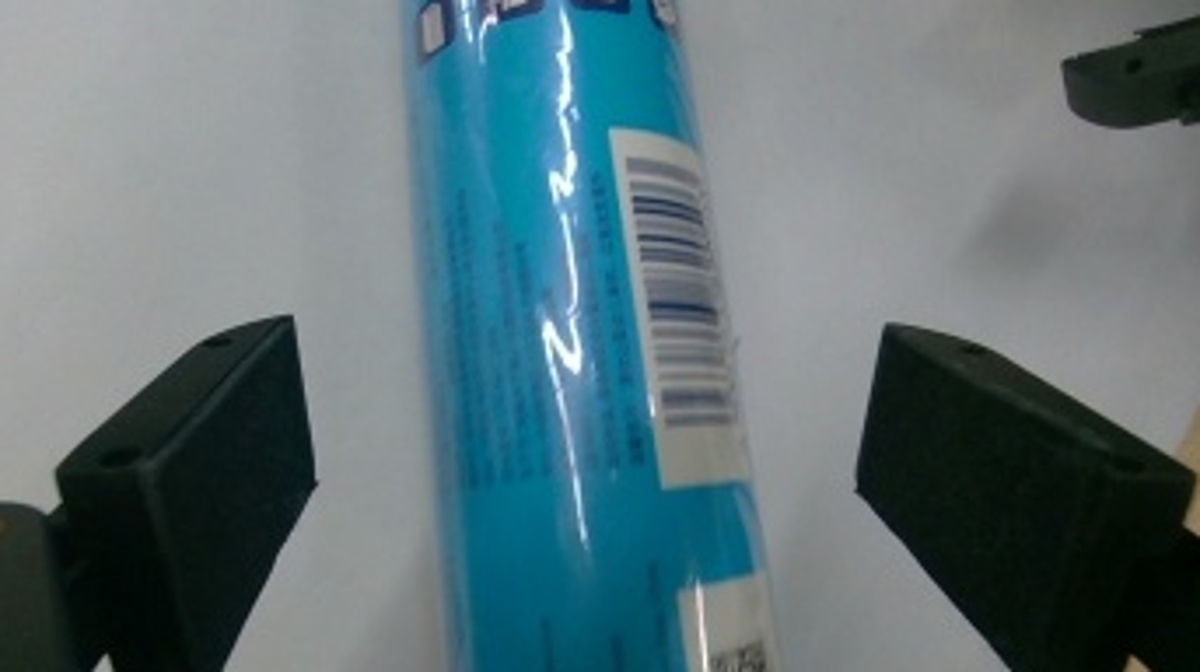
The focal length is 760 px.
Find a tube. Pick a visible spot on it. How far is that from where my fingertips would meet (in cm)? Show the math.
Where the fingertips would meet: pixel (603, 398), depth ≈ 11.2 cm
Tube: pixel (565, 316), depth ≈ 12.1 cm
Ahead = object depth - fingertip depth = 12.1 - 11.2 = 0.9 cm
Right of the fingertips ≈ -0.5 cm
Down from the fingertips ≈ -1.3 cm
Distance = sqrt(ahead^2 + right^2 + down^2) = sqrt(0.9^2 + (-0.5)^2 + (-1.3)^2) = 1.7 cm
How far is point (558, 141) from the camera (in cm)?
12.7
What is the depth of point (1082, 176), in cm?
19.4
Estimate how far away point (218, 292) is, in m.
0.180
